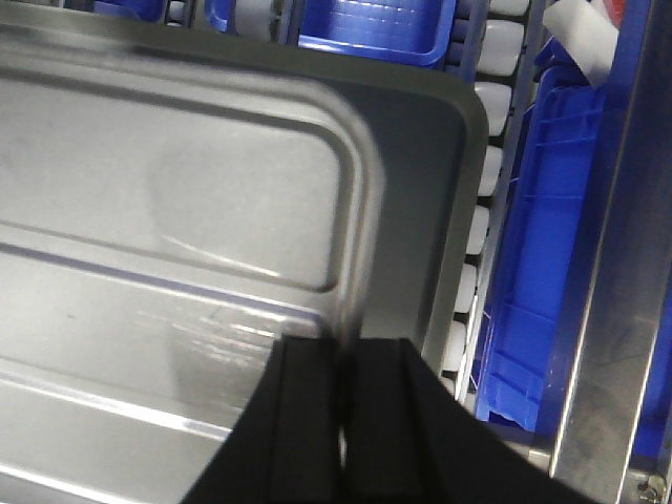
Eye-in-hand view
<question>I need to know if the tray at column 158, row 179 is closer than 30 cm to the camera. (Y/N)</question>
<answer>Y</answer>
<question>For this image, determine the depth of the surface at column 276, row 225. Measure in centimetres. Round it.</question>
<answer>About 13 cm from the camera.</answer>
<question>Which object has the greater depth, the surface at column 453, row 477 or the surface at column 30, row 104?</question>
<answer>The more distant is the surface at column 30, row 104.</answer>
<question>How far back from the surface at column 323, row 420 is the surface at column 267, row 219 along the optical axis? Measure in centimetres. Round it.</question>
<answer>That's about 5 cm.</answer>
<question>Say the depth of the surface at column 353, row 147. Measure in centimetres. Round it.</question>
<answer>That's 12 cm.</answer>
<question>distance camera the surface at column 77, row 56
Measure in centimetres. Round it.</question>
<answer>Its depth is about 13 cm.</answer>
